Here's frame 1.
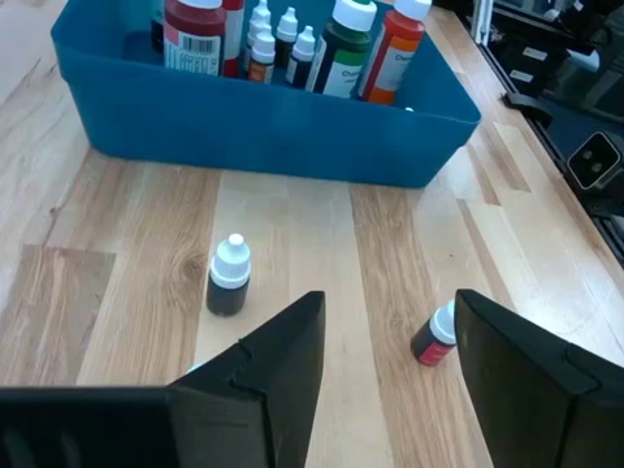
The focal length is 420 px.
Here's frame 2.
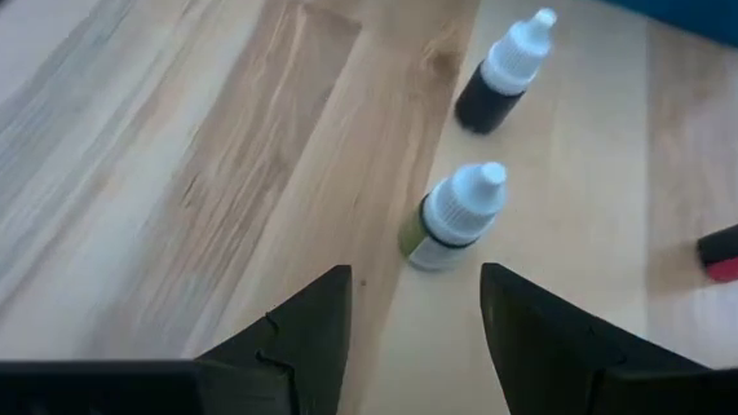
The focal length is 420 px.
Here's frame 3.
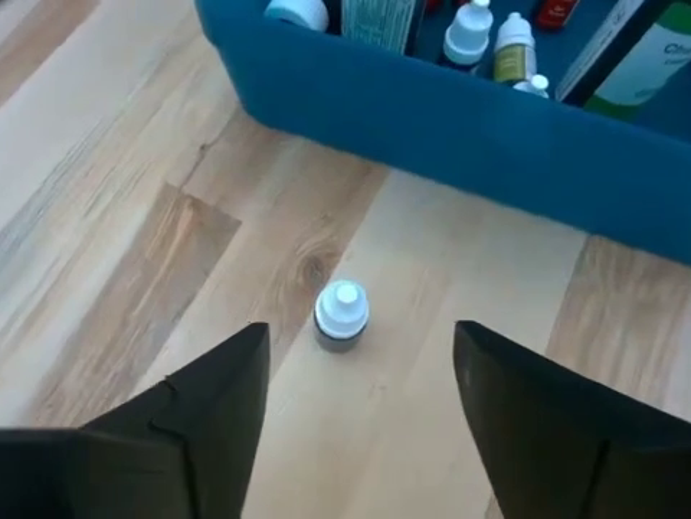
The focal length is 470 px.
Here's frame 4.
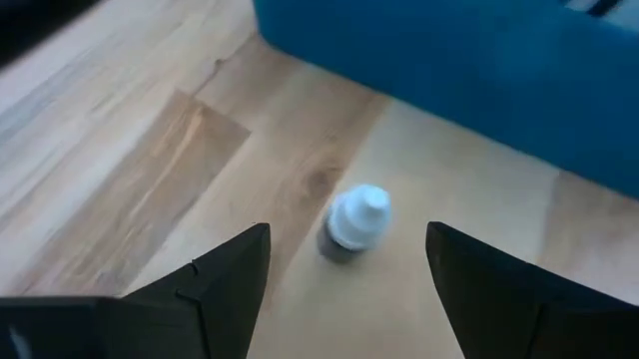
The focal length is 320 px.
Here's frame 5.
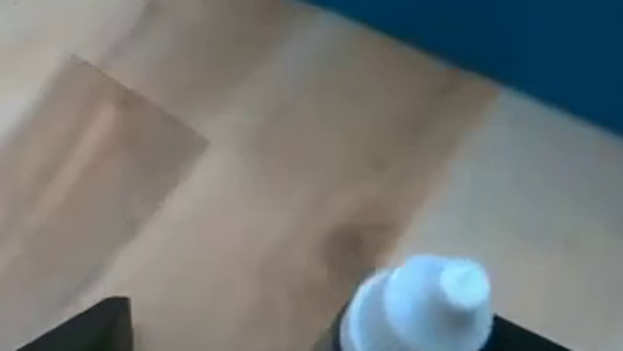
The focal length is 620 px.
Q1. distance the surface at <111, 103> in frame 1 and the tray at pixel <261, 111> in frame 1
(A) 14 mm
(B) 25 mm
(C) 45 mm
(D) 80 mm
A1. D

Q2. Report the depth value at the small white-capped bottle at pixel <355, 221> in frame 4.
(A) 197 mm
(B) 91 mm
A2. B

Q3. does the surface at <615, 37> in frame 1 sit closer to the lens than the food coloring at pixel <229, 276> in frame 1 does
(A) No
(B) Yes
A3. A

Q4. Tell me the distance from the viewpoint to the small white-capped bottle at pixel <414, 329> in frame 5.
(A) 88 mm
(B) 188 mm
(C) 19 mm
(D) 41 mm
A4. A

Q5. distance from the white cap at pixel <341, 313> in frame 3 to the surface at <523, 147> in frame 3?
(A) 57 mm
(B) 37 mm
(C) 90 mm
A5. C

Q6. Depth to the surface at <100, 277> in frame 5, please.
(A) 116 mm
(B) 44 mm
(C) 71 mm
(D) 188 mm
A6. A

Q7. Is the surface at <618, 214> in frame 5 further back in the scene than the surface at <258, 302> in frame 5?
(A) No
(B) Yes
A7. B

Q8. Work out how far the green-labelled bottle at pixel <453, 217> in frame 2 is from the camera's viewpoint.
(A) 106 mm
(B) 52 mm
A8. A

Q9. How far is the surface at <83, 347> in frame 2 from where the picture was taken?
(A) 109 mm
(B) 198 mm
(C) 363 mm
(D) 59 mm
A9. A

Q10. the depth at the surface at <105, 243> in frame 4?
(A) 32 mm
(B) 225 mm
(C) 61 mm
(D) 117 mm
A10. D

